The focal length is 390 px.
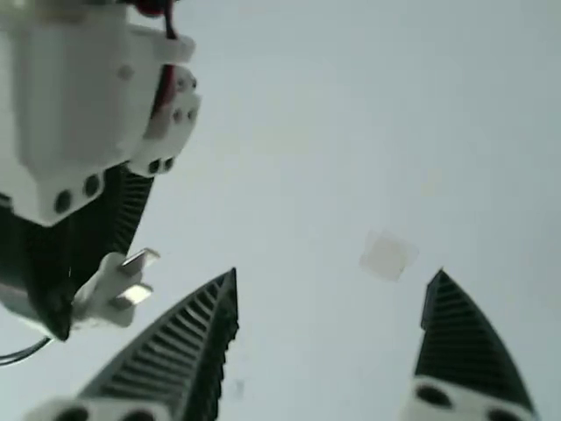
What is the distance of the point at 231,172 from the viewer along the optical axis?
2.098 ft

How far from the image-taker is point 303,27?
0.564 meters

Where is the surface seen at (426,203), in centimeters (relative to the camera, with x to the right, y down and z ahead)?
(20.6, -0.9, 55.1)

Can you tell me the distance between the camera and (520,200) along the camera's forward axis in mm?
506

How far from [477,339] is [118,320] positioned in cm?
17.0

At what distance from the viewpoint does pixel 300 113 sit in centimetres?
59.1

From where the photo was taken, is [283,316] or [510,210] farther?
[283,316]

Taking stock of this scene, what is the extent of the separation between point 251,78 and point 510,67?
0.356 metres

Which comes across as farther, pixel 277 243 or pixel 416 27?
pixel 277 243

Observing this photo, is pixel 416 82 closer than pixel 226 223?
Yes

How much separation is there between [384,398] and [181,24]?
0.630 metres

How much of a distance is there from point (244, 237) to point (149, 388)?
1.780 feet

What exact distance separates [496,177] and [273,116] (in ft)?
1.060

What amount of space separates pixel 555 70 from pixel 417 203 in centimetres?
23.1

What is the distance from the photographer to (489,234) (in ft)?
1.659

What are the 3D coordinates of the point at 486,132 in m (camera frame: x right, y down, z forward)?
(0.277, -0.104, 0.529)

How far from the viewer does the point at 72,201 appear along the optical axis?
0.130 metres

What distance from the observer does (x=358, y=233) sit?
57.3cm

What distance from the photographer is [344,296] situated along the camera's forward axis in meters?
0.552

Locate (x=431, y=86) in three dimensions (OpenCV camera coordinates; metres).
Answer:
(0.206, -0.167, 0.534)

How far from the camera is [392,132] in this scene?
1.824ft
